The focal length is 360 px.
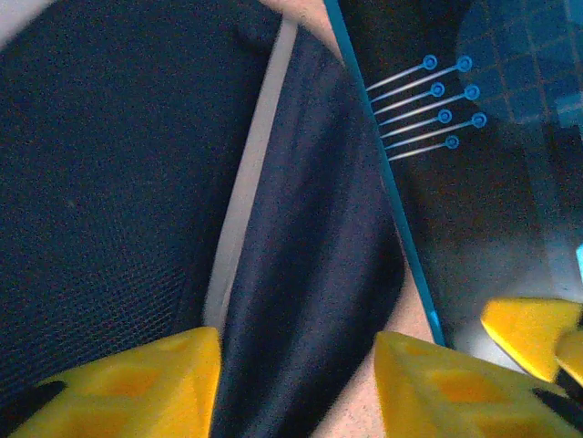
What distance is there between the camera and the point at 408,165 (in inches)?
21.26

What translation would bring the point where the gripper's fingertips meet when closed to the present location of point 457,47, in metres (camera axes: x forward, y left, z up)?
(0.351, -0.209, 0.250)

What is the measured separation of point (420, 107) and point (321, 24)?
0.580 ft

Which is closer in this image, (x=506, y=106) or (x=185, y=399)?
(x=185, y=399)

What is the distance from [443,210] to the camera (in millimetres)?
534

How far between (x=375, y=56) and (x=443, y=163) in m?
0.183

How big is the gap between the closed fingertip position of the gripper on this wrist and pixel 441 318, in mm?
589

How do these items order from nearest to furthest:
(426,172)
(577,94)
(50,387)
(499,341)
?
(50,387) → (499,341) → (577,94) → (426,172)

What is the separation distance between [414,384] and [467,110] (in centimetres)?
48.2

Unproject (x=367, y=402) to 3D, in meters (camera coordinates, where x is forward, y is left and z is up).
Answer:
(0.406, -0.088, -0.212)

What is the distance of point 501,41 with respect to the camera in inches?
16.36

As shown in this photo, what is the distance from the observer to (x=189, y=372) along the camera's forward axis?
7.1 cm

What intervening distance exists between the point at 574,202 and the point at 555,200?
0.063ft

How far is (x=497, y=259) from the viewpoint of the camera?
514mm

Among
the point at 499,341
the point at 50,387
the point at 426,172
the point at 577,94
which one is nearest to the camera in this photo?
the point at 50,387

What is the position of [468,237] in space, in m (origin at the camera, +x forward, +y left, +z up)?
(0.527, -0.265, -0.029)

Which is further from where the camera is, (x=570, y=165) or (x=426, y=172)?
(x=426, y=172)

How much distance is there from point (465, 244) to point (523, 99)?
21.4 cm

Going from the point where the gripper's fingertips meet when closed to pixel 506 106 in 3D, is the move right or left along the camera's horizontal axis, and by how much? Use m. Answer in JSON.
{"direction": "right", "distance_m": 0.266}

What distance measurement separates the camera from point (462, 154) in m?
0.488

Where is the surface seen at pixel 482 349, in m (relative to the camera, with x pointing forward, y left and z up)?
(0.583, -0.317, -0.218)

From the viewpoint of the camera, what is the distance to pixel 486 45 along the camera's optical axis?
16.75 inches

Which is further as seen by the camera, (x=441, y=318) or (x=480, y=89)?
(x=441, y=318)

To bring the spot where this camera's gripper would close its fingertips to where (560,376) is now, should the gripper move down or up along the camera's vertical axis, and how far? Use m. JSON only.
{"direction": "down", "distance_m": 0.066}

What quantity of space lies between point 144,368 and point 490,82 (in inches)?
19.70

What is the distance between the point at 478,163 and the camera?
48.0 centimetres

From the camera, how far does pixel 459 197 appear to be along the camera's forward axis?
512mm
